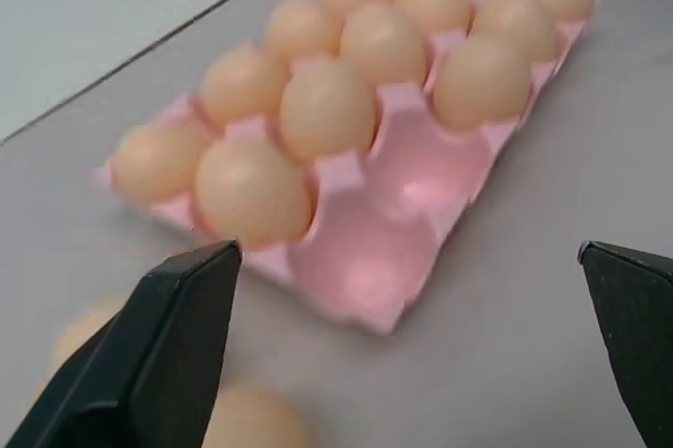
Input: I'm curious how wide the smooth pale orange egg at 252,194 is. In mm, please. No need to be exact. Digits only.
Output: 38
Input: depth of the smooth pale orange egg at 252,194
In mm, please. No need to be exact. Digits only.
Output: 175
